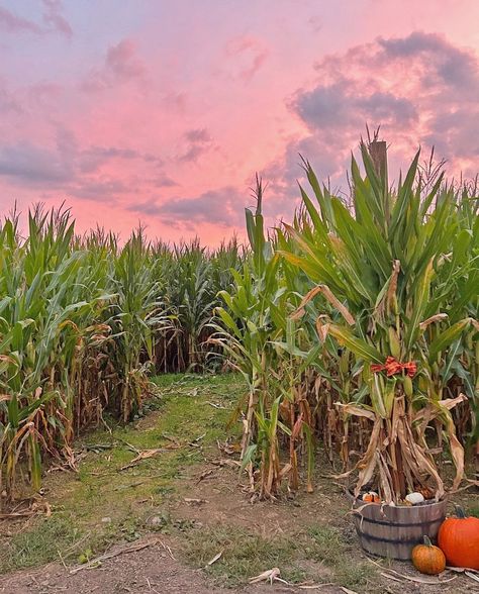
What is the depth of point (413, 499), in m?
2.975
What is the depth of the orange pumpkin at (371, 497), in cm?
306.2
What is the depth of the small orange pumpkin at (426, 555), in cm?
284.6
